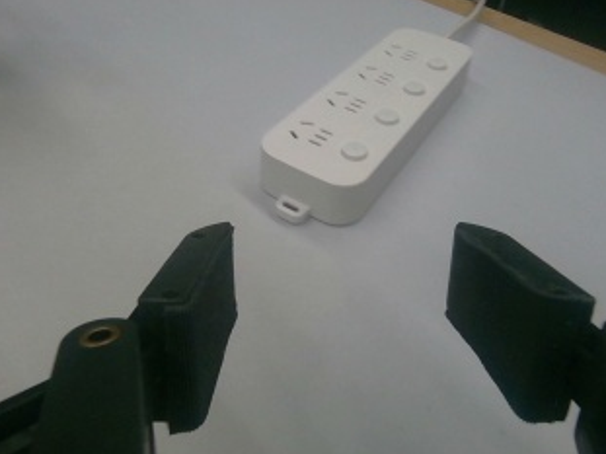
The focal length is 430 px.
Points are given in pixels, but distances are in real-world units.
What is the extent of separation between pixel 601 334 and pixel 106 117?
0.995ft

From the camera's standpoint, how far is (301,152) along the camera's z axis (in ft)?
0.756

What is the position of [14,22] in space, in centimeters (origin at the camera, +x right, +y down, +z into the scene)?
(-25.9, -18.4, 37.2)

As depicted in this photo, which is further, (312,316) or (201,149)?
(201,149)

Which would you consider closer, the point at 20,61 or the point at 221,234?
the point at 221,234

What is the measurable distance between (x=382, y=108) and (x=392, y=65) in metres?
0.058

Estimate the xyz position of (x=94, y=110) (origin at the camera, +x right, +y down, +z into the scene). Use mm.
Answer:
(-148, -83, 296)

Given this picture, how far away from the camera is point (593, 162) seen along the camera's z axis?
0.961ft

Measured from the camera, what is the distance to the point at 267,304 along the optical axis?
0.203 meters

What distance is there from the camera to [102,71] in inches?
12.97

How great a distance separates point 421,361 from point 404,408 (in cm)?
2.3

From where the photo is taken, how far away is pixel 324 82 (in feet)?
1.108

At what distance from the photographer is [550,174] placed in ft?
0.924

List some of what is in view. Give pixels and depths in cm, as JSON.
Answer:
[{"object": "white power strip", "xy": [371, 121], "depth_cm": 25.5}]

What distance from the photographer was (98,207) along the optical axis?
0.775 feet

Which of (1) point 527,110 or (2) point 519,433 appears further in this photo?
(1) point 527,110

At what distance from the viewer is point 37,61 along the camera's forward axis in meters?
0.333

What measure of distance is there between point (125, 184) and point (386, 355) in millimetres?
176
